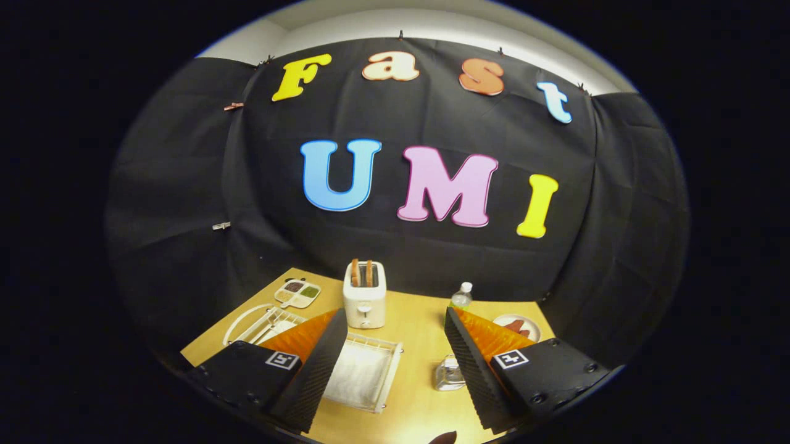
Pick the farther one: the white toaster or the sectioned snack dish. sectioned snack dish
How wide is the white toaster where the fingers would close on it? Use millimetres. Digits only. 116
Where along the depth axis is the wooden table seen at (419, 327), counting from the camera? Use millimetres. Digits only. 574
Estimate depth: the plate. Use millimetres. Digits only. 511
